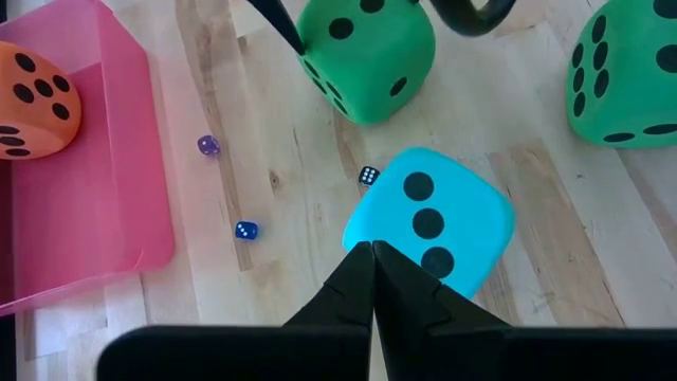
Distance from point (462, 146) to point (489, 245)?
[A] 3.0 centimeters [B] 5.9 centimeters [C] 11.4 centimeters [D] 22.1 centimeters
C
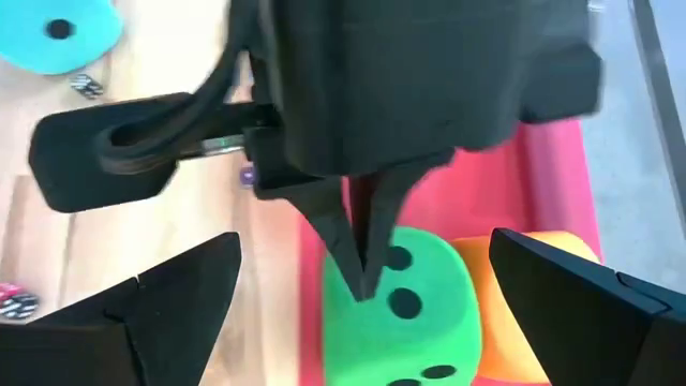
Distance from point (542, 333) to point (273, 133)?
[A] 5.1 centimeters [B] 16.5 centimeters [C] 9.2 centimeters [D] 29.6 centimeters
C
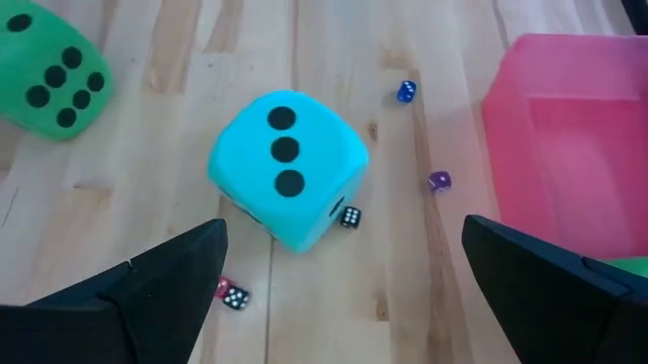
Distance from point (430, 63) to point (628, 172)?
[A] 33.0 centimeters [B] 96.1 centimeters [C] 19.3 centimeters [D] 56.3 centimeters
C
